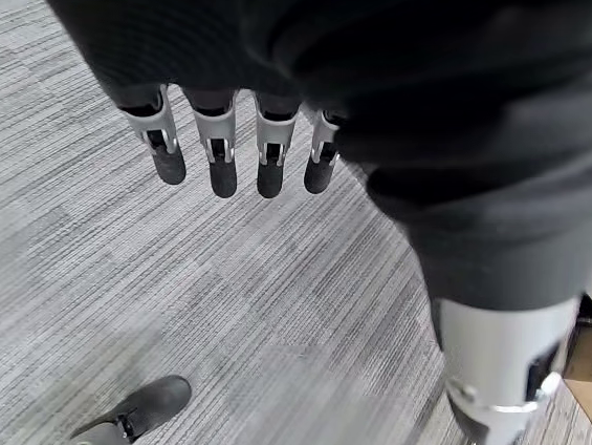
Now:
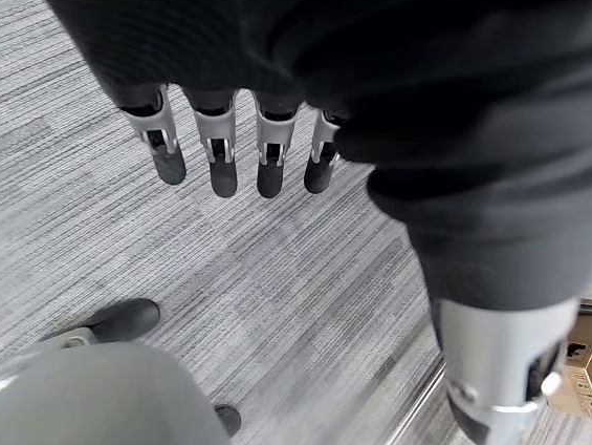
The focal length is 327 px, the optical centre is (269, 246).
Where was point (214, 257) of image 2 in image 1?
[237, 320]
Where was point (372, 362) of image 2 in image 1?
[411, 409]
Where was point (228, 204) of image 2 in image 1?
[245, 264]
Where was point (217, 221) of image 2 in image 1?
[236, 283]
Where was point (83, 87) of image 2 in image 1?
[96, 173]
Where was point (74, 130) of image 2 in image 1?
[92, 215]
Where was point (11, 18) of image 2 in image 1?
[23, 117]
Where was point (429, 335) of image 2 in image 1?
hidden
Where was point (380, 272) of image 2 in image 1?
[404, 311]
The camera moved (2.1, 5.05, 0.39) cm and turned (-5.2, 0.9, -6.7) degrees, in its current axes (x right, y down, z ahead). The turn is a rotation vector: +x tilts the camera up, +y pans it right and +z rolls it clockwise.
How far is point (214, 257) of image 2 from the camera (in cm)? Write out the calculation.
Match in image 1: (237, 320)
Lens distortion: small
Corrected for the turn = (237, 320) rotated by (5.2, -0.9, 6.7) degrees = (226, 285)
Shift in y = 285 - 257 = 28 px
Pixels from centre = 285 - 246 = 39 px
Depth = (focal length * move down - pixels from centre * move ahead) / shift = (327 * 5.05 - 39 * 0.39) / 28 = (1651.35 - 15.21) / 28 = 1636.14 / 28 = 58.4 cm
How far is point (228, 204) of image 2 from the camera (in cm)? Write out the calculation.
Match in image 1: (245, 264)
Lens distortion: small
Corrected for the turn = (245, 264) rotated by (5.2, -0.9, 6.7) degrees = (240, 231)
Shift in y = 231 - 204 = 27 px
Pixels from centre = 231 - 246 = -15 px
Depth = (focal length * move down - pixels from centre * move ahead) / shift = (327 * 5.05 - (-15) * 0.39) / 27 = (1651.35 - (-5.85)) / 27 = 1657.2 / 27 = 61.4 cm
